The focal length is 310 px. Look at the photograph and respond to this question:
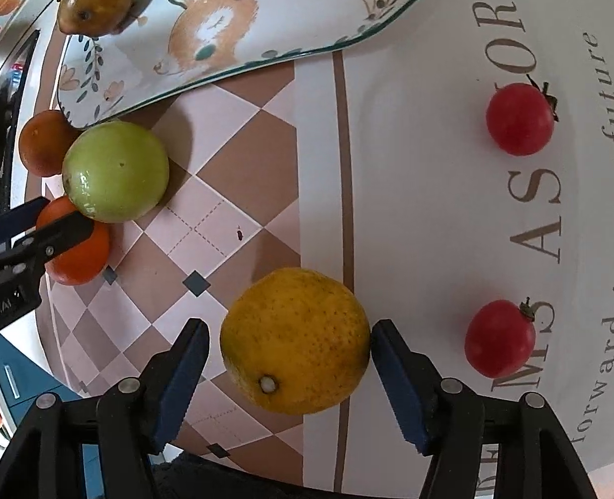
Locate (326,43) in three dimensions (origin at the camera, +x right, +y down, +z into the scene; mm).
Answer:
(9, -81, 102)

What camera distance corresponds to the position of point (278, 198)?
14.3 centimetres

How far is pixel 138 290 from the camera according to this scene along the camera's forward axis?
17.9 centimetres

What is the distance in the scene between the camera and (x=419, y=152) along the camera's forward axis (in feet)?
0.401

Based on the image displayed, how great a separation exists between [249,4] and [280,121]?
0.254 ft

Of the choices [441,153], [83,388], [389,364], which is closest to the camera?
[389,364]

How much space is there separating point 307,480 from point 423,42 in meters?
0.254

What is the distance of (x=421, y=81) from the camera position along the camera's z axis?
0.386 feet

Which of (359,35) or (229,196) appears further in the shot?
(229,196)

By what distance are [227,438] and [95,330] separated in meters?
0.138

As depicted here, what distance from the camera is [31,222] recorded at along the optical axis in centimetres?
15.1

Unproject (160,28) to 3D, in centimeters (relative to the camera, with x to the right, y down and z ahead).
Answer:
(-9.6, -15.0, 14.9)

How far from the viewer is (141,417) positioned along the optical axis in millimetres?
62

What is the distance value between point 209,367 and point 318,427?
0.072m

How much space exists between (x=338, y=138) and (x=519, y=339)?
4.51 inches

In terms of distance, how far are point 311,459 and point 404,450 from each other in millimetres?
56

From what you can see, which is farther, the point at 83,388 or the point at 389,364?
the point at 83,388

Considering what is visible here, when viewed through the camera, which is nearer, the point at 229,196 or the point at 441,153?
the point at 441,153

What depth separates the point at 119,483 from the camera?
38 mm

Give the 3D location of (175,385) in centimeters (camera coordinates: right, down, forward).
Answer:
(-3.8, 4.0, 7.8)

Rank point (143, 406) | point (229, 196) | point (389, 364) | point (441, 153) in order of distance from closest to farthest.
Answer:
point (143, 406)
point (389, 364)
point (441, 153)
point (229, 196)

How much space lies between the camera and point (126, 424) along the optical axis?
55mm

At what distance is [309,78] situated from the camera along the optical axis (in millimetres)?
133
